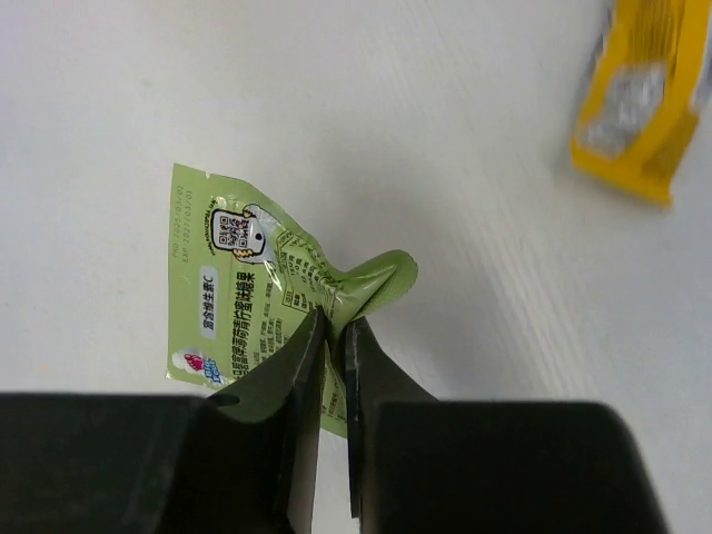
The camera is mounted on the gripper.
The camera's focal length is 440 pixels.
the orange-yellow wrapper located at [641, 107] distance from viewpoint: 18.6 centimetres
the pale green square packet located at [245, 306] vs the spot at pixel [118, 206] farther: the spot at pixel [118, 206]
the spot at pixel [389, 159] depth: 24.1 centimetres
